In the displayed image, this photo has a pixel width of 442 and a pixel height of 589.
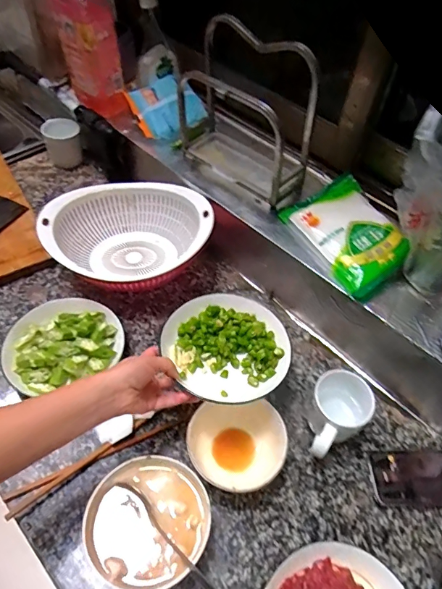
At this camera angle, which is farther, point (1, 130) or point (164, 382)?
point (1, 130)

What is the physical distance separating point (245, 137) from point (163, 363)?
53.1 centimetres

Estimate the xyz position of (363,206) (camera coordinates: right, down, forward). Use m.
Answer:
(0.222, -0.137, 0.663)

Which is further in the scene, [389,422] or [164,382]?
[389,422]

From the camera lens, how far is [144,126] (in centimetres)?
80.0

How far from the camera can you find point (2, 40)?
110.3 centimetres

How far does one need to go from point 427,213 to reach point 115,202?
52.8cm

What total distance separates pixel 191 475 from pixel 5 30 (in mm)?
1171

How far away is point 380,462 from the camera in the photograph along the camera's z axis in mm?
582

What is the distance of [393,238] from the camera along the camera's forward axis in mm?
622

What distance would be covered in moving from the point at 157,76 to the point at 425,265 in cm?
58.4

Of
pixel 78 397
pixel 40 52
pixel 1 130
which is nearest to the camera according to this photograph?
pixel 78 397

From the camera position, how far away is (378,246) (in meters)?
0.624

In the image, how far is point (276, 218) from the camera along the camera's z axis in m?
0.708

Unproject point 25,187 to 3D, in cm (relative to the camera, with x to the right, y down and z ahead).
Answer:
(-40.8, -22.3, 88.9)

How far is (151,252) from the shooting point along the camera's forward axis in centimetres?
79.1

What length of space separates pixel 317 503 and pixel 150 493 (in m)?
0.216

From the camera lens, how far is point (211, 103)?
0.759 metres

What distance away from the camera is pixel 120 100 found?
84.1cm

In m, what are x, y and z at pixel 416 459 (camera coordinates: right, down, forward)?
(0.265, 0.224, 0.577)

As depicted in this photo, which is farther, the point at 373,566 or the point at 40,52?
the point at 40,52

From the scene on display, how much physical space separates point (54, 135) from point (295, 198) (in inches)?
21.21

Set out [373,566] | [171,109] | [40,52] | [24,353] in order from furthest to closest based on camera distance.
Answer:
[40,52], [171,109], [24,353], [373,566]
